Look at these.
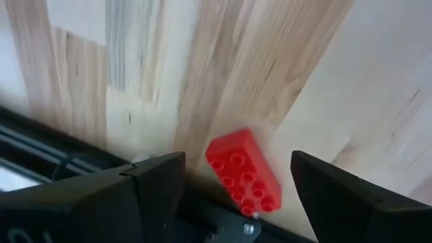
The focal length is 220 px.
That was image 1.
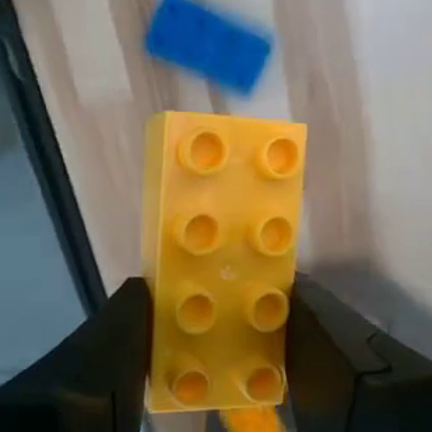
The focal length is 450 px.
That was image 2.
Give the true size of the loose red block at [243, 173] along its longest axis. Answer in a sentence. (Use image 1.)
In the real world, the longest dimension of the loose red block at [243, 173] is about 6.3 centimeters.
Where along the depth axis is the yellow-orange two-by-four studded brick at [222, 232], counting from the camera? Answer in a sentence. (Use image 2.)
The image puts the yellow-orange two-by-four studded brick at [222, 232] at a depth of 8.7 centimeters.
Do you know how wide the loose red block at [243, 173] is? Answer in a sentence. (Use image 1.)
The breadth of the loose red block at [243, 173] is about 3.6 centimeters.
